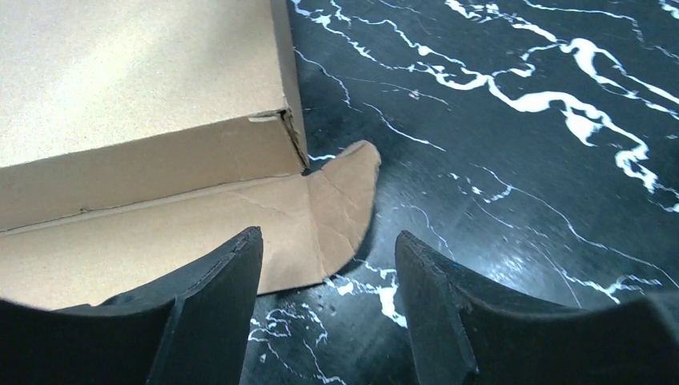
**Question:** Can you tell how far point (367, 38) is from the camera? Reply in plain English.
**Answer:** Estimated at 21.9 centimeters.

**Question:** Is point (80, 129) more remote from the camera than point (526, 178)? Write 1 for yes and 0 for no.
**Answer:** 0

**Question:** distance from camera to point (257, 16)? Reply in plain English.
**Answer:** 15.2 centimeters from the camera.

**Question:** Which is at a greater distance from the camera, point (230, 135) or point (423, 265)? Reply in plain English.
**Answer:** Point (230, 135) is further.

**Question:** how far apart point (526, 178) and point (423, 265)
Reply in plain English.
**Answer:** I get 11.1 centimeters.

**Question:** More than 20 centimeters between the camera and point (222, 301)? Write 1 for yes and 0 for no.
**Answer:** 0

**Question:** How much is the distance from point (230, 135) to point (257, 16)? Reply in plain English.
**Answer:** Around 5.5 centimeters, point to point.

